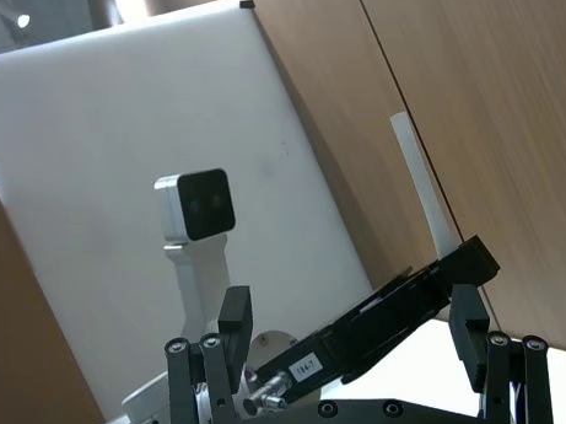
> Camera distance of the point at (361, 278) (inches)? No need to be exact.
That's 39 in.
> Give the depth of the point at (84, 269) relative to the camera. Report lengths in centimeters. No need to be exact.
It's about 81 cm away.
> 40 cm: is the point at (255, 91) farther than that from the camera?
yes
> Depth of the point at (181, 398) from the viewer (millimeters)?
Depth: 140 mm.
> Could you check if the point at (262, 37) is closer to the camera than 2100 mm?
yes
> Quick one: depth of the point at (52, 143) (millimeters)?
Roughly 791 mm from the viewpoint.
